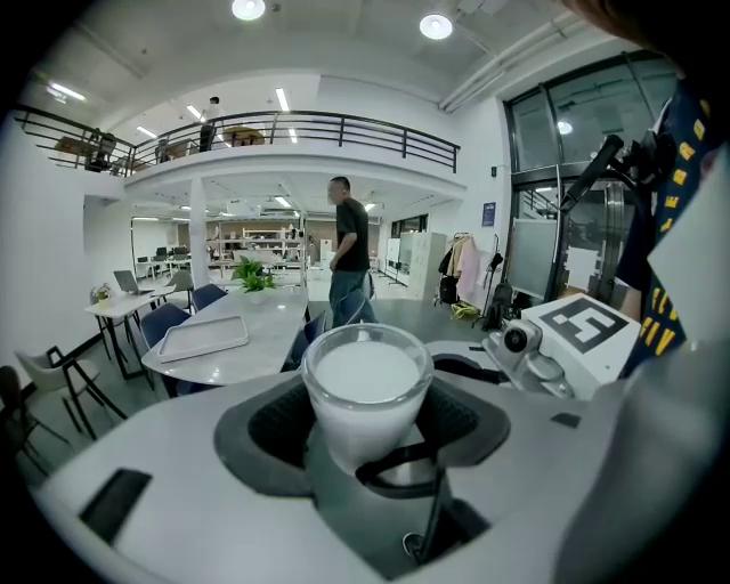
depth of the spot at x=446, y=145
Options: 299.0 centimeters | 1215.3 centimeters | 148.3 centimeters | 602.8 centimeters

299.0 centimeters

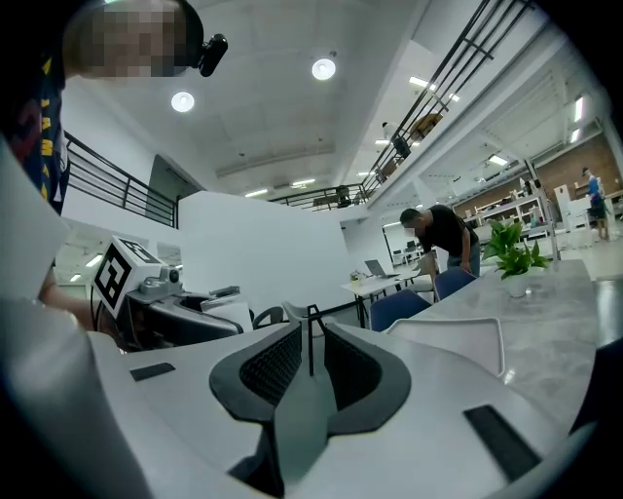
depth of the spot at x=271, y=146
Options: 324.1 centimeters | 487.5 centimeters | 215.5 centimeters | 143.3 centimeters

487.5 centimeters

